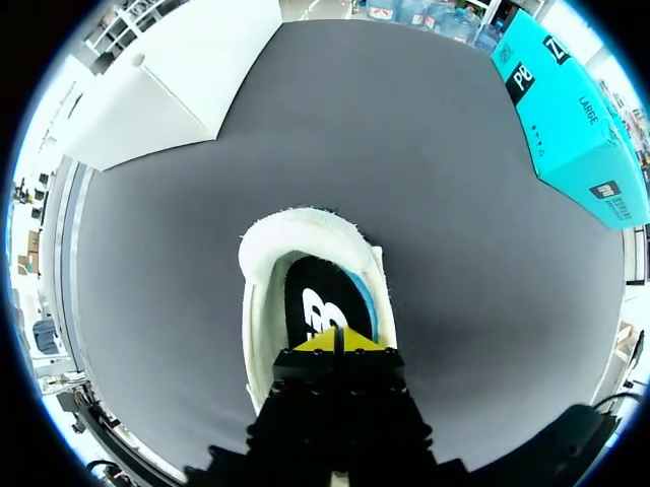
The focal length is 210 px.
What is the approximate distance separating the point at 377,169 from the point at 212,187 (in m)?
0.17

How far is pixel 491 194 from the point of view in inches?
7.04

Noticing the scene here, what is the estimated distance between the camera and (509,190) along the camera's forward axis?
0.586 ft

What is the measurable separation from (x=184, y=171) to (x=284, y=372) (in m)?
0.25

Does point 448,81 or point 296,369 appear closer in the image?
point 296,369

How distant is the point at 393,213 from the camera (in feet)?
0.59

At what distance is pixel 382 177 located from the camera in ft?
0.60

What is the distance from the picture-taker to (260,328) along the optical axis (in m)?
0.10

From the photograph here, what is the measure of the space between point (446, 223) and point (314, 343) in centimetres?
15.7

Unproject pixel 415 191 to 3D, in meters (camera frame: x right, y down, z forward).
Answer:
(0.069, -0.053, 0.181)

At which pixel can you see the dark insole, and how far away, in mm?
(314, 299), 113 mm

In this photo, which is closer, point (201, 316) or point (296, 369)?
point (296, 369)

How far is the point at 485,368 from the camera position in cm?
16.5

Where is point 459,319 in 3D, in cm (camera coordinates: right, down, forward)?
(11.2, 6.5, 17.1)

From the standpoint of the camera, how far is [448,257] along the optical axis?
17.6cm

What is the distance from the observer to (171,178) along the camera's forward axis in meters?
0.19

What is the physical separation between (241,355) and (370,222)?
6.96 inches

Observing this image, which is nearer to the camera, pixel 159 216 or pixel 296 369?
pixel 296 369
